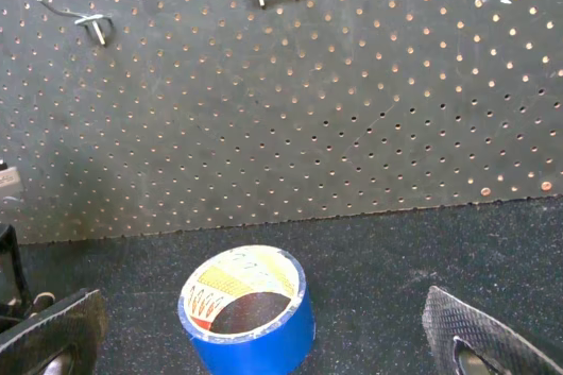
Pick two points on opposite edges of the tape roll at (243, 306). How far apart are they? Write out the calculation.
True span ~ 9.3 cm
Edge pixels: (177, 309), (311, 309)
Span in pixels = 311 - 177 = 134 px
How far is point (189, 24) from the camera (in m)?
0.31
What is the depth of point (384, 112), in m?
0.31
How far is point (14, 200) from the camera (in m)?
0.43
